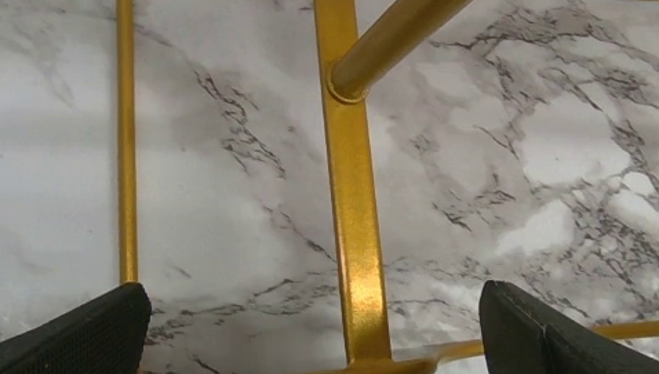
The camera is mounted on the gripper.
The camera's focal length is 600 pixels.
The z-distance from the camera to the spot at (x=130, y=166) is 17.7 cm.
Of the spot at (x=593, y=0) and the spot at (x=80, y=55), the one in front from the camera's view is the spot at (x=80, y=55).
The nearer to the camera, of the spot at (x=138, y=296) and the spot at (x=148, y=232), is the spot at (x=138, y=296).
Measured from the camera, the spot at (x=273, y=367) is 17.6 cm away.
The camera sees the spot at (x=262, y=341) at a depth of 17.7 cm.
